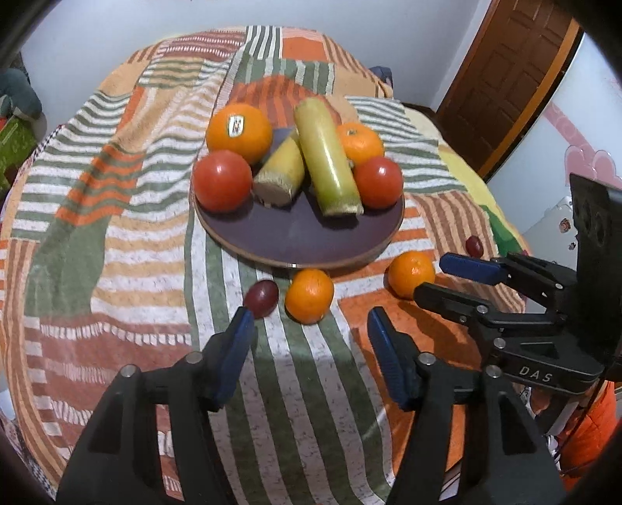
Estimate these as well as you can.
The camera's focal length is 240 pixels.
**Question:** Camera distance of the point at (485, 151)?
a: 6759 mm
b: 636 mm
c: 1399 mm
d: 3075 mm
**Answer:** c

**Question:** How far are the point at (485, 151) and the point at (187, 241) from each other?
a: 2065 mm
b: 1054 mm
**Answer:** a

**Question:** Who's farther from the camera here, the point at (195, 314) or the point at (386, 61)?
a: the point at (386, 61)
b: the point at (195, 314)
**Answer:** a

